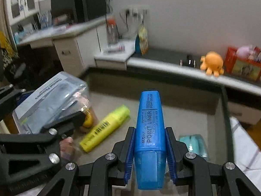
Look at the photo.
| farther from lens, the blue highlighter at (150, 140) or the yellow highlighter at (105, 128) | yellow highlighter |
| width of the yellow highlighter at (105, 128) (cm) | 2.7 |
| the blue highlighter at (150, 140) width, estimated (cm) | 2.3 |
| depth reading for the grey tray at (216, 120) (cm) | 20.9 |
